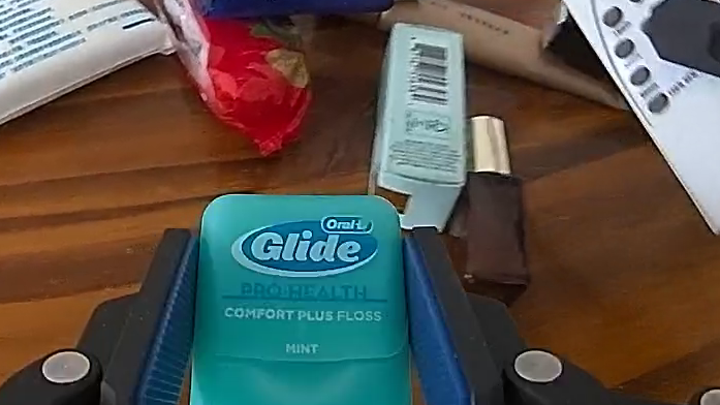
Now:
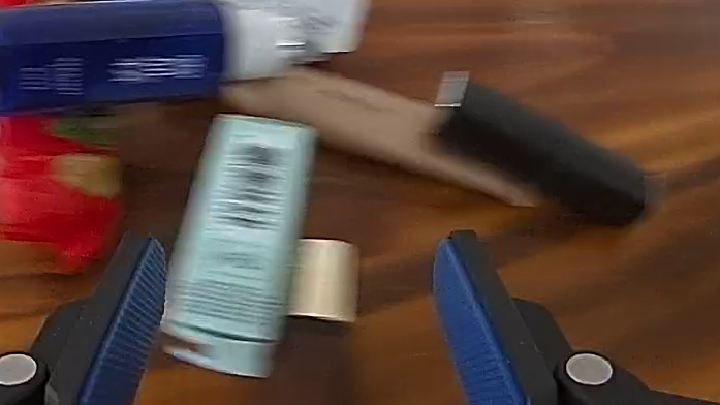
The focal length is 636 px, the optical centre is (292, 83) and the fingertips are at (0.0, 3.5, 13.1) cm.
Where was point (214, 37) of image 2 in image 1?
out of view
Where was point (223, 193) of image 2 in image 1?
[410, 78]
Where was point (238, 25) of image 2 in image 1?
out of view
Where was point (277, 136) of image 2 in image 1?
[440, 39]
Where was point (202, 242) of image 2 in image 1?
[401, 113]
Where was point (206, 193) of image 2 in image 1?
[395, 78]
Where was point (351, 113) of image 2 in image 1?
[483, 31]
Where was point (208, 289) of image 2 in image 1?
[412, 147]
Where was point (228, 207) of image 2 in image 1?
[416, 87]
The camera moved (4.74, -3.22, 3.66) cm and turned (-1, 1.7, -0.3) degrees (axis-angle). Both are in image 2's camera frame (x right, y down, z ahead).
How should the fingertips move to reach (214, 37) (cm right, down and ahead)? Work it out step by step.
Match in image 1: out of view, so can't triangulate
Estimated depth: about 17.2 cm
Right of the camera = (x - centre x) * depth / focal length = (214 - 292) * 17.2 / 636 = -2.1 cm
Down from the camera = (y - centre y) * depth / focal length = (37 - 83) * 17.2 / 636 = -1.2 cm
From the fingertips = (right, down, depth) - fingertips = (-2.1, -1.2, 17.2) - (0.0, 3.5, 13.1) = (-2.1, -4.7, 4.1) cm
Would closing now pinch that exact spot? no
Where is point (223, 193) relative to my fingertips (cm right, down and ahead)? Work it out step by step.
Match in image 1: (410, 78)
Lens distortion: small
With the camera's turn undone = (410, 78) rotated by (1, -1.7, 0.3) degrees = (391, 68)
Shift in x = 391 - 223 = 168 px
Pixels from centre = 391 - 292 = 99 px
Depth = (focal length * move right - pixels from centre * move ahead) / shift = (636 * 4.74 - 99 * 3.66) / 168 = (3014.64 - 362.34) / 168 = 2652.3 / 168 = 15.8 cm
Right of the camera = (x - centre x) * depth / focal length = (223 - 292) * 15.8 / 636 = -1.7 cm
Down from the camera = (y - centre y) * depth / focal length = (193 - 83) * 15.8 / 636 = 2.7 cm
From the fingertips = (right, down, depth) - fingertips = (-1.7, 2.7, 15.8) - (0.0, 3.5, 13.1) = (-1.7, -0.8, 2.7) cm
Would closing now pinch that exact spot? no
